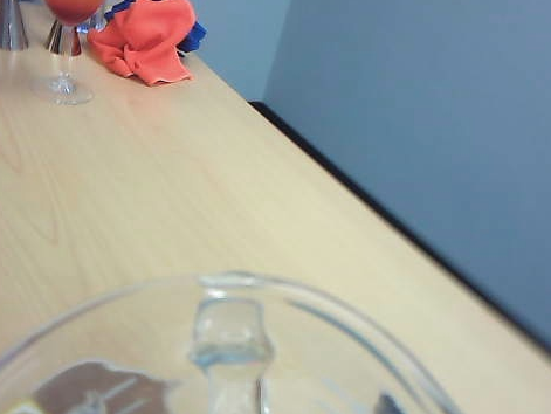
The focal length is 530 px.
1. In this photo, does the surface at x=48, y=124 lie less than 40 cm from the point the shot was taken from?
No.
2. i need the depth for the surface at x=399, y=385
46.0 cm.
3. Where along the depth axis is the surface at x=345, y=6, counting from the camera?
214.0 cm.
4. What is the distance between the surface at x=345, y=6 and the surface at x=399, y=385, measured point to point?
194.4 cm.
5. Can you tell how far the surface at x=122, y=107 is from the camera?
72.8 cm.
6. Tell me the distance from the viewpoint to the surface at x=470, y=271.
183.8 cm.
